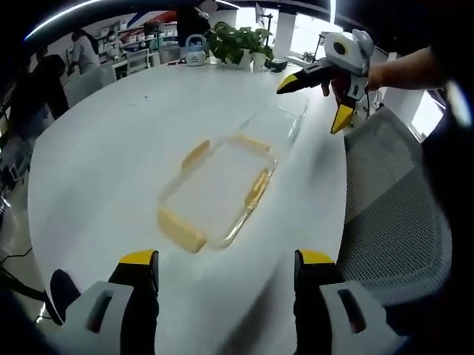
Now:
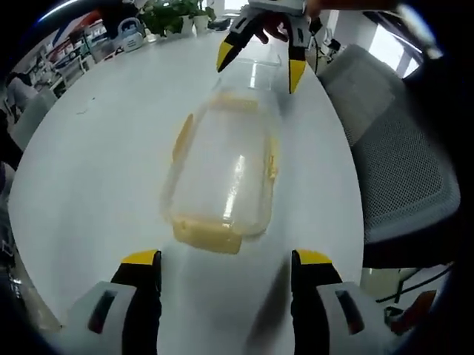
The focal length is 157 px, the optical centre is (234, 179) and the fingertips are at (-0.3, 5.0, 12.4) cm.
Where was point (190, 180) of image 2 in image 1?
[187, 189]
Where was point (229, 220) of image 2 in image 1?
[201, 229]
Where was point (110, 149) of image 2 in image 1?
[141, 143]
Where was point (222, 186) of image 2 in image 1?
[208, 202]
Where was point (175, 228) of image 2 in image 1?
[159, 216]
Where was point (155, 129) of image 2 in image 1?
[179, 142]
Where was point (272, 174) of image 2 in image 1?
[250, 206]
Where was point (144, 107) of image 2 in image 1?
[180, 121]
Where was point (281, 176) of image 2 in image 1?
[257, 210]
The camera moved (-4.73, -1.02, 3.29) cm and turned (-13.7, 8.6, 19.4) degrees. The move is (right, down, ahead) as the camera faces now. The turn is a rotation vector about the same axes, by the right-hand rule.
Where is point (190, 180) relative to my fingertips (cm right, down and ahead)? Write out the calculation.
Match in image 1: (187, 189)
Lens distortion: small
Corrected for the turn = (187, 189) rotated by (13.7, -8.6, -19.4) degrees = (160, 172)
Parallax in x = 160 - 190 = -30 px
Pixels from centre = 160 - 234 = -74 px
Depth = (focal length × move right - pixels from centre × move ahead) / parallax = (157 × (-4.73) - (-74) × 3.29) / (-30) = (-742.61 - (-243.46)) / (-30) = -499.15 / (-30) = 16.6 cm
Right of the camera = (x - centre x) × depth / focal length = (190 - 234) × 16.6 / 157 = -4.7 cm
Down from the camera = (y - centre y) × depth / focal length = (180 - 179) × 16.6 / 157 = 0.1 cm
Offset = (right, down, depth) - fingertips = (-4.7, 0.1, 16.6) - (-0.3, 5.0, 12.4) = (-4.4, -4.9, 4.2) cm
Between the fingers? no
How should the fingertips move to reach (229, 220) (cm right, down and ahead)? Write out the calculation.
Match in image 1: (201, 229)
Lens distortion: small
Corrected for the turn = (201, 229) rotated by (13.7, -8.6, -19.4) degrees = (191, 203)
Parallax in x = 191 - 229 = -38 px
Pixels from centre = 191 - 234 = -43 px
Depth = (focal length × move right - pixels from centre × move ahead) / parallax = (157 × (-4.73) - (-43) × 3.29) / (-38) = (-742.61 - (-141.47)) / (-38) = -601.14 / (-38) = 15.8 cm
Right of the camera ≈ -0.5 cm
Down from the camera ≈ 4.3 cm
Offset = (right, down, depth) - fingertips = (-0.5, 4.3, 15.8) - (-0.3, 5.0, 12.4) = (-0.2, -0.7, 3.4) cm
Between the fingers? no
